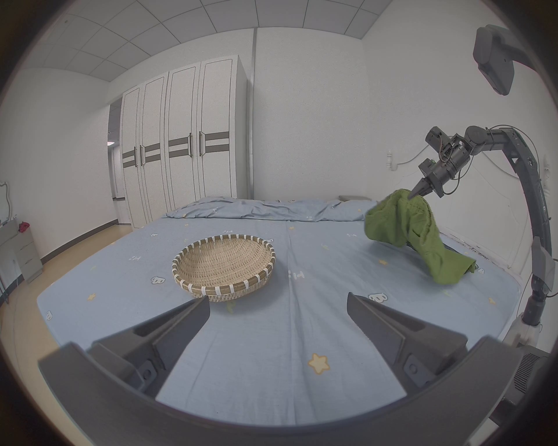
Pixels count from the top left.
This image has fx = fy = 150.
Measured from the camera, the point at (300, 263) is 47 cm away.
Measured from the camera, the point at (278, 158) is 178 cm away.
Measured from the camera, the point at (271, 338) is 24 cm away.
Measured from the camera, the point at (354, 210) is 96 cm away.
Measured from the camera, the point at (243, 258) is 48 cm away.
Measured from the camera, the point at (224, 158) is 130 cm away.
